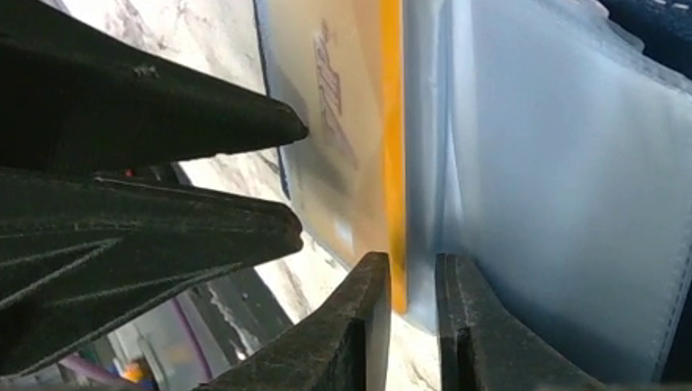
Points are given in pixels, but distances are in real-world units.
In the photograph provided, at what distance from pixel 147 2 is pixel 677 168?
0.290 metres

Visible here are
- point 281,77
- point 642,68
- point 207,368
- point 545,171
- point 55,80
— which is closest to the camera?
point 642,68

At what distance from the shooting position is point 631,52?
8.4 cm

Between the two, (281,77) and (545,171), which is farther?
(281,77)

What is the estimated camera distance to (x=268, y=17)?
0.564ft

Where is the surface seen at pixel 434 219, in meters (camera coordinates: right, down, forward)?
(0.019, 0.005, 0.140)

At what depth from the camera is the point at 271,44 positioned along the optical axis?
176mm

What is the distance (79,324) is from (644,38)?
0.141 metres

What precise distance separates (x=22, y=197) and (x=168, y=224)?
0.026 meters

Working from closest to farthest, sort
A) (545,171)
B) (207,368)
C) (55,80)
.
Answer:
(545,171)
(55,80)
(207,368)

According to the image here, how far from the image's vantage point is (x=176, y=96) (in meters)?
0.159

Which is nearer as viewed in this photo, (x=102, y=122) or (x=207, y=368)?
(x=102, y=122)

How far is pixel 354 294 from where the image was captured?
0.381ft

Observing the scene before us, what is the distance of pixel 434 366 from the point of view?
0.184 meters

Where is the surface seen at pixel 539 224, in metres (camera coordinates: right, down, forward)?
(0.032, 0.005, 0.110)

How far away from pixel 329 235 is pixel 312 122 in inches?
1.28

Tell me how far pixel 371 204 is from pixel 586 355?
0.064 m

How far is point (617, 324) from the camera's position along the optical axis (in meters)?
0.099

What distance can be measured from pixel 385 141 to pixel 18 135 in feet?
0.295

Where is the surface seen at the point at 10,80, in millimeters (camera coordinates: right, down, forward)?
(-71, -25, 156)

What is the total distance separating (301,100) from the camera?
0.171 m

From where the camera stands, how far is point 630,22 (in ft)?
0.282

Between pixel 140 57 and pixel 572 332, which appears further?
pixel 140 57
